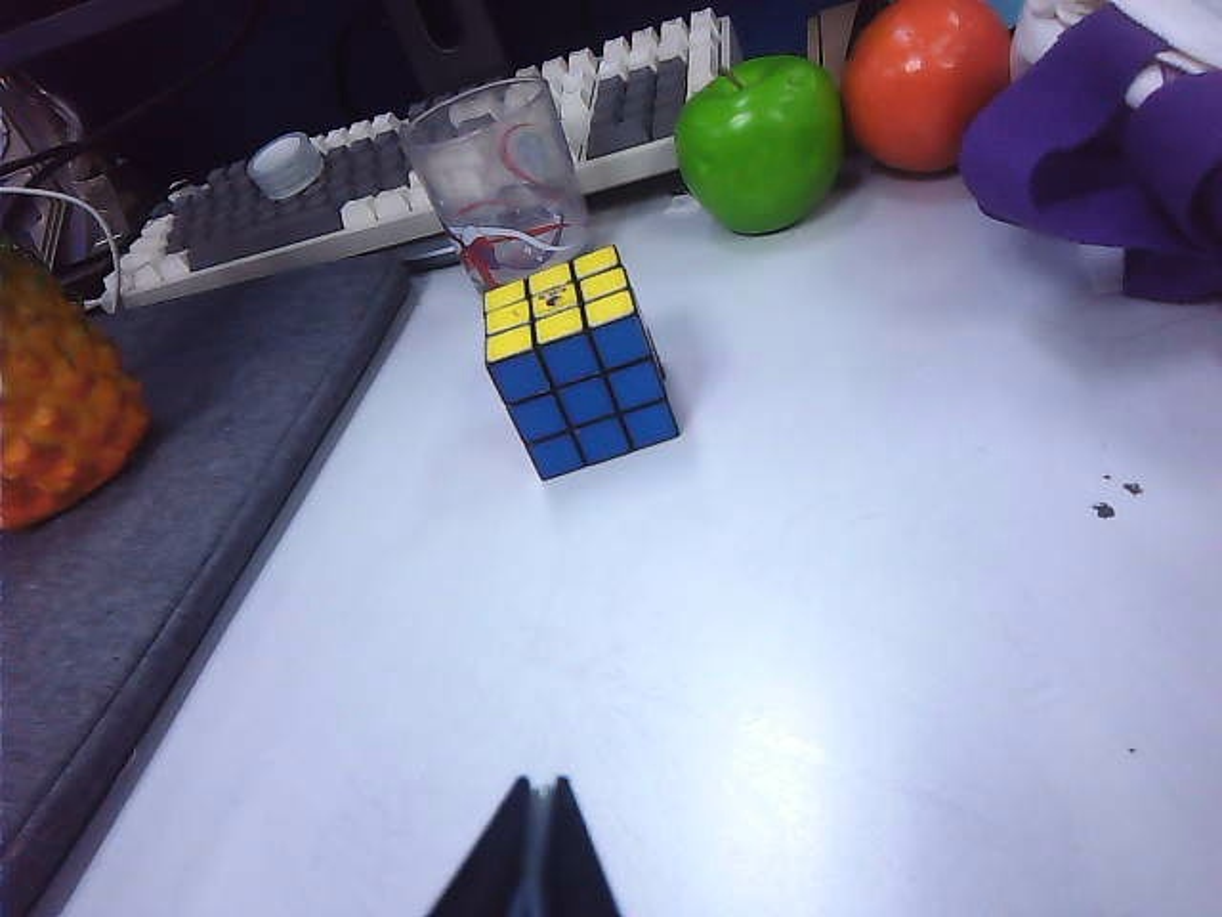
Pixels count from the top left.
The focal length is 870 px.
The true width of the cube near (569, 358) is 5.8 centimetres.
